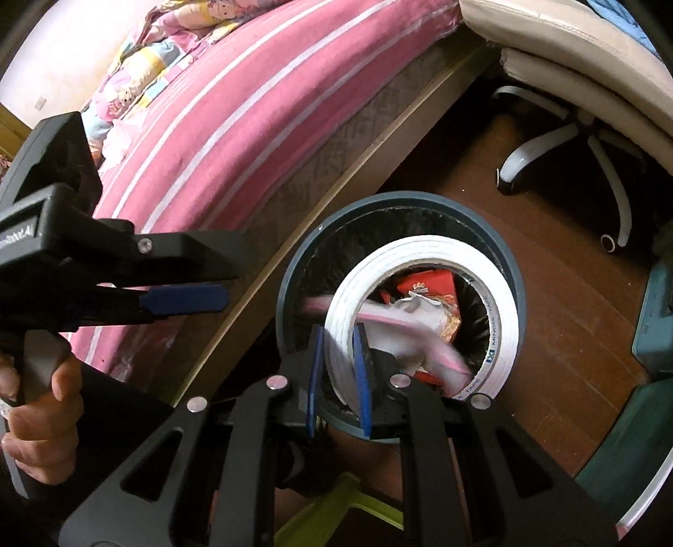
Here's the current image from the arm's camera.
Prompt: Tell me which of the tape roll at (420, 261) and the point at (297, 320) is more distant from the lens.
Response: the point at (297, 320)

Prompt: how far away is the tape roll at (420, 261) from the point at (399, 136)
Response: 38.5 cm

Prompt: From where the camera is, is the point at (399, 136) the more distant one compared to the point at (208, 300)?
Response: yes

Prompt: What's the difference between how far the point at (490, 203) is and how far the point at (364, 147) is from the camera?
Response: 14.3 cm

